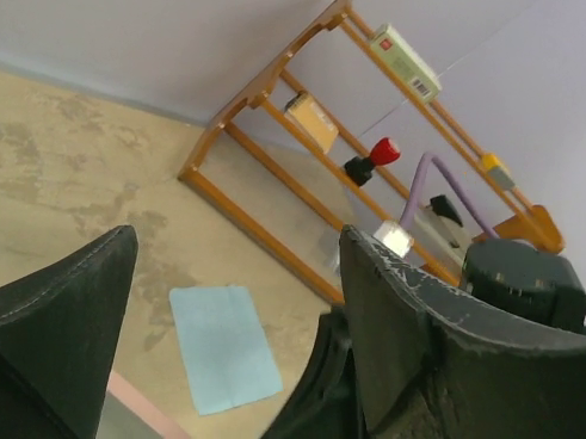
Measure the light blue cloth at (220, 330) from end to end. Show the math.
Real span: about 13.4 cm
Opposite edges: (209, 288), (241, 405)
Span in pixels = sqrt((241 - 209)^2 + (405 - 288)^2) = 121 px
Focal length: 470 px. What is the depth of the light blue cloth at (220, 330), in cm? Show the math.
Depth = focal length * real span / span in pixels = 470 * 13.4 / 121 = 52.0 cm
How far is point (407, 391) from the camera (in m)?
0.082
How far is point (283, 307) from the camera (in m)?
0.644
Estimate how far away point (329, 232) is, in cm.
84.2
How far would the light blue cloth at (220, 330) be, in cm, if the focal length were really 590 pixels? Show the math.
Depth = focal length * real span / span in pixels = 590 * 13.4 / 121 = 65.3 cm
